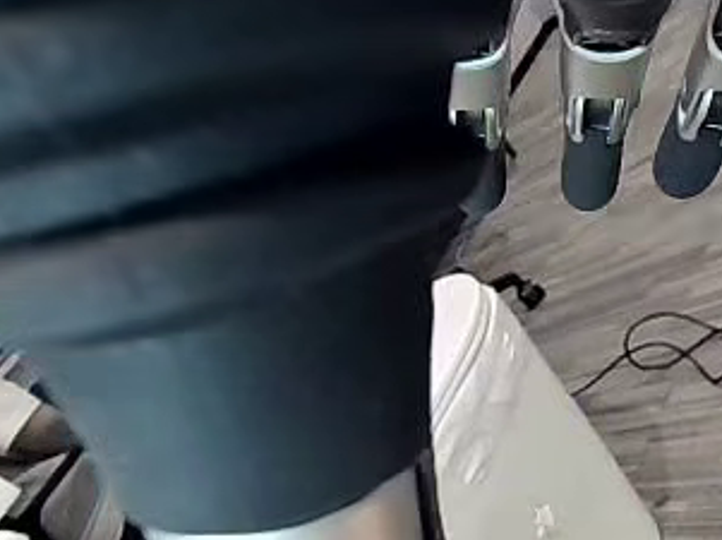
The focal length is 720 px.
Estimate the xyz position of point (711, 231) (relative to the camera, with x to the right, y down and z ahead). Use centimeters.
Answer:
(62.4, -7.4, 125.9)

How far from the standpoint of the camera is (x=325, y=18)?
5.0 cm

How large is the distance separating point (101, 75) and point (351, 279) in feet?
0.07

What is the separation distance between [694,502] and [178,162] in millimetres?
940

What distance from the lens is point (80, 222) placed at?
5.4 centimetres

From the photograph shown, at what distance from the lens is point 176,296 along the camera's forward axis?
53 millimetres

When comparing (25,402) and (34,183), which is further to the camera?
(25,402)

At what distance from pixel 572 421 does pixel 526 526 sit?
14.9 cm

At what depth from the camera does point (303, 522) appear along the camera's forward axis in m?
0.06

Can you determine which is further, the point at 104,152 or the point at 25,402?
the point at 25,402

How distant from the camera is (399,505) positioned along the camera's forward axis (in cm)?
6.4

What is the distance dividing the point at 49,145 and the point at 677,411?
106.8cm

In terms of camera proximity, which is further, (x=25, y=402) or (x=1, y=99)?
(x=25, y=402)

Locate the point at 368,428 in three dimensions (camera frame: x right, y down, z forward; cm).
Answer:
(0.0, 1.3, 6.0)

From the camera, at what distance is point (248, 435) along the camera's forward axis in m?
0.06

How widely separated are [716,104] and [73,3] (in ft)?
0.48

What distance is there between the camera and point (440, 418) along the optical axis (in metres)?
0.65

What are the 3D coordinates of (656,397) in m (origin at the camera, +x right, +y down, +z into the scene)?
(0.449, 0.190, 1.055)

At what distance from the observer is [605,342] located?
1.28 m

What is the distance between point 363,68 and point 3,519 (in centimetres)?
52.8

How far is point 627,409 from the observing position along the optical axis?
3.586 ft
